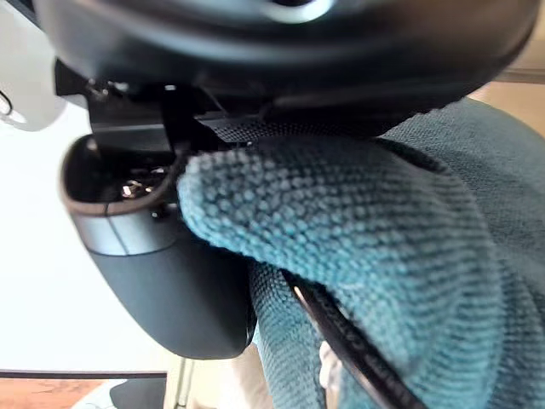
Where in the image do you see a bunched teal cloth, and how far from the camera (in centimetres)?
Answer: x=358, y=221, 5.0 centimeters
